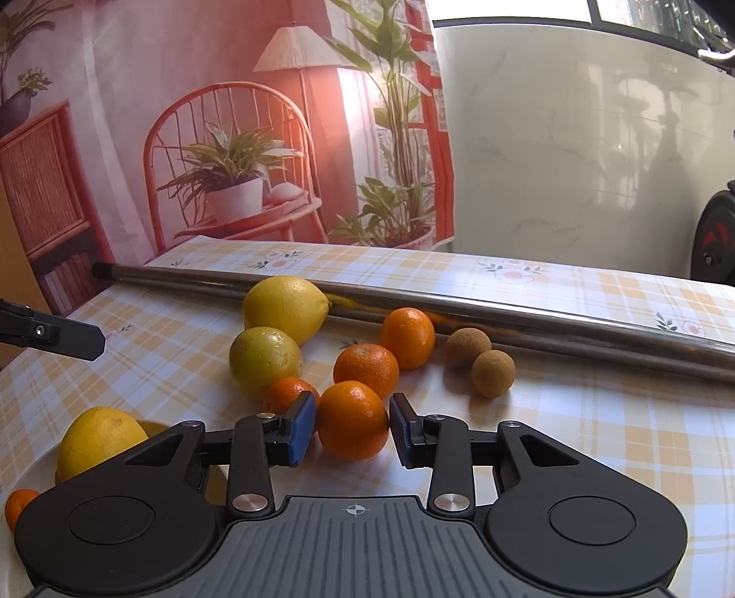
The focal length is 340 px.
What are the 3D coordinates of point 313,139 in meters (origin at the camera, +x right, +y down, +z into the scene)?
(-0.096, -0.456, 0.767)

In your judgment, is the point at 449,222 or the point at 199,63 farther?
the point at 449,222

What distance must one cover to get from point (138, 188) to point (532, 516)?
80.6 centimetres

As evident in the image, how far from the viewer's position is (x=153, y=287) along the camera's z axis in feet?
1.396

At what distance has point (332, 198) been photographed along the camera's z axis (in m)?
0.870

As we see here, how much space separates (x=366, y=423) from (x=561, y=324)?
0.143 m

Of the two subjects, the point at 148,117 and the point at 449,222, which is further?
the point at 449,222

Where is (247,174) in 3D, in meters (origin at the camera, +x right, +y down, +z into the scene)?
(-0.242, -0.343, 0.718)

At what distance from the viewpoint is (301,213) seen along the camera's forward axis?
833 mm

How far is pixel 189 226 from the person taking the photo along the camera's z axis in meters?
0.703

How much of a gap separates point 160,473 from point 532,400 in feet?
0.612

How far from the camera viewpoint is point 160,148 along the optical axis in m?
0.585

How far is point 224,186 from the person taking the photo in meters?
0.703

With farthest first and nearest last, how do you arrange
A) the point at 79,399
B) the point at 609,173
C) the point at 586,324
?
the point at 609,173
the point at 79,399
the point at 586,324

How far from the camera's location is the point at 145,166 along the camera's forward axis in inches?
23.03

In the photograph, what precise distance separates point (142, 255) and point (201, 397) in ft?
1.980

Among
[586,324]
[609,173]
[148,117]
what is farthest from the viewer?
[609,173]

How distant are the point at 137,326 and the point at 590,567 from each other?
416mm

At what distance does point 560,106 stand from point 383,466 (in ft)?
4.116

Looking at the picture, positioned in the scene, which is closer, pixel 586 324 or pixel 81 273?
pixel 586 324

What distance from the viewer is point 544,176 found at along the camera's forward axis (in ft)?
3.276

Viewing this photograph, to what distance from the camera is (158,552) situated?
0.040 metres

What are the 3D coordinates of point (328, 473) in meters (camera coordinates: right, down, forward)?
(-0.012, 0.077, 0.165)
